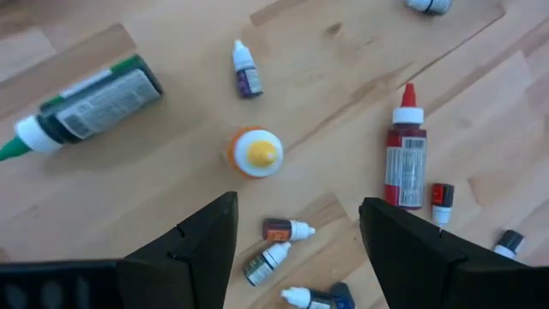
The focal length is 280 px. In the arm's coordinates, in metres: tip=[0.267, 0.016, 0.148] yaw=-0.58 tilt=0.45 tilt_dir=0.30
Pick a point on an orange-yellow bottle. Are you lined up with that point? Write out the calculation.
Orange-yellow bottle: pixel (254, 149)
Going straight down, the gripper lands at: (241, 179)
Error right in the image ≈ -0.010 m (measured in the arm's xy plane; from this camera angle, the point appears right of the landing spot)
Error up in the image ≈ 0.024 m
Image right, in the arm's axes = (cos(yaw), sin(yaw)) = (cos(-0.58), sin(-0.58)) = (0.836, -0.548)
Image up, in the arm's axes = (-sin(yaw), cos(yaw)) = (0.548, 0.836)
Move = error right * image right + error up * image up = -0.010 * (0.836, -0.548) + 0.024 * (0.548, 0.836) = (0.005, 0.026) m
Target = tip + move = (0.267, 0.016) + (0.005, 0.026) = (0.272, 0.042) m
Distance to move = sqrt(0.005^2 + 0.026^2) = 0.026 m
Lined up (within 0.02 m)? 0.026 >= 0.02, so no
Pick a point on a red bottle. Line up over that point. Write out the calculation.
Red bottle: pixel (407, 136)
Going straight down, the gripper lands at: (241, 179)
Error right in the image ≈ 0.146 m
Error up in the image ≈ 0.038 m
Image right, in the arm's axes = (cos(yaw), sin(yaw)) = (cos(-0.58), sin(-0.58)) = (0.836, -0.548)
Image up, in the arm's axes = (-sin(yaw), cos(yaw)) = (0.548, 0.836)
Move = error right * image right + error up * image up = 0.146 * (0.836, -0.548) + 0.038 * (0.548, 0.836) = (0.143, -0.048) m
Target = tip + move = (0.267, 0.016) + (0.143, -0.048) = (0.410, -0.032) m
Distance to move = sqrt(0.143^2 + (-0.048)^2) = 0.151 m
Lined up before the move (within 0.02 m)? 0.151 >= 0.02, so no
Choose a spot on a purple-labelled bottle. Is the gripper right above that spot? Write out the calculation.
Purple-labelled bottle: pixel (249, 81)
Going straight down, the gripper lands at: (241, 179)
Error right in the image ≈ 0.003 m
Error up in the image ≈ 0.081 m
Image right, in the arm's axes = (cos(yaw), sin(yaw)) = (cos(-0.58), sin(-0.58)) = (0.836, -0.548)
Image up, in the arm's axes = (-sin(yaw), cos(yaw)) = (0.548, 0.836)
Move = error right * image right + error up * image up = 0.003 * (0.836, -0.548) + 0.081 * (0.548, 0.836) = (0.047, 0.066) m
Target = tip + move = (0.267, 0.016) + (0.047, 0.066) = (0.314, 0.082) m
Distance to move = sqrt(0.047^2 + 0.066^2) = 0.081 m
Lined up (within 0.02 m)? 0.081 >= 0.02, so no
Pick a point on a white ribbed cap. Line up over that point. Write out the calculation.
White ribbed cap: pixel (33, 136)
Going straight down, the gripper lands at: (241, 179)
Error right in the image ≈ -0.142 m
Error up in the image ≈ 0.034 m
Image right, in the arm's axes = (cos(yaw), sin(yaw)) = (cos(-0.58), sin(-0.58)) = (0.836, -0.548)
Image up, in the arm's axes = (-sin(yaw), cos(yaw)) = (0.548, 0.836)
Move = error right * image right + error up * image up = -0.142 * (0.836, -0.548) + 0.034 * (0.548, 0.836) = (-0.100, 0.106) m
Target = tip + move = (0.267, 0.016) + (-0.100, 0.106) = (0.167, 0.122) m
Distance to move = sqrt((-0.100)^2 + 0.106^2) = 0.146 m
Lined up before the move (within 0.02 m)? 0.146 >= 0.02, so no
